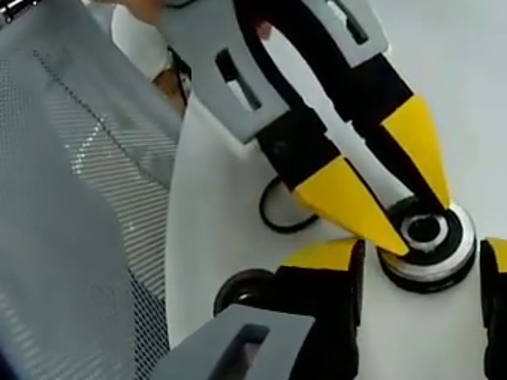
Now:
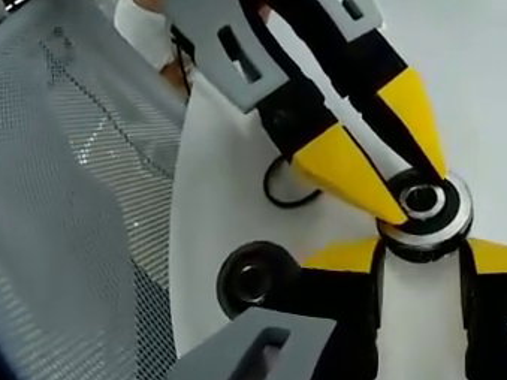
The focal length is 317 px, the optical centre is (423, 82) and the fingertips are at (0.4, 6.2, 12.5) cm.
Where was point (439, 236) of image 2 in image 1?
[441, 267]
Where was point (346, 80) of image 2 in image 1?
[349, 105]
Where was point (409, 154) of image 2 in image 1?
[411, 183]
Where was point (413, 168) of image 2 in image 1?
[415, 195]
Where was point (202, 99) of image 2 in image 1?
[198, 121]
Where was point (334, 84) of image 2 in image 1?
[336, 108]
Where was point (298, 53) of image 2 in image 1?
[299, 78]
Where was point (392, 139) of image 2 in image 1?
[395, 167]
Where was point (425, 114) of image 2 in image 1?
[430, 143]
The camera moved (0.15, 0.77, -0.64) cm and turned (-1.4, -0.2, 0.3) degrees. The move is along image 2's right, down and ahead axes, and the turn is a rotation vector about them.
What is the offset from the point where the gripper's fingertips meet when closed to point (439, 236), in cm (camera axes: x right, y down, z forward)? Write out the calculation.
Match in image 1: (441, 267)
Lens distortion: too large to triangulate
Depth ≈ 11.3 cm
Right of the camera ≈ 0.6 cm
Down from the camera ≈ 6.0 cm
From the fingertips = (right, down, depth) - fingertips = (0.6, 6.0, 11.3) - (0.4, 6.2, 12.5) = (0.2, -0.2, -1.2) cm
Would closing now pinch that exact spot? yes
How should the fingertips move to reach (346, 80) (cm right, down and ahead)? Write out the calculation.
Match in image 1: (349, 105)
Lens distortion: small
Corrected for the turn = (349, 105) rotated by (1.4, 0.2, -0.3) degrees = (350, 98)
Parallax in y = 98 - 80 = 18 px
Pixels from centre = 98 - 82 = 16 px
Depth = (focal length · move down - pixels from centre · move ahead) / parallax = (317 · 0.77 - 16 · (-0.64)) / 18 = (244.09 - (-10.24)) / 18 = 254.33 / 18 = 14.1 cm
Right of the camera = (x - centre x) · depth / focal length = (346 - 423) · 14.1 / 317 = -3.4 cm
Down from the camera = (y - centre y) · depth / focal length = (80 - 82) · 14.1 / 317 = -0.1 cm
From the fingertips = (right, down, depth) - fingertips = (-3.4, -0.1, 14.1) - (0.4, 6.2, 12.5) = (-3.8, -6.3, 1.6) cm
Would closing now pinch that exact spot? no
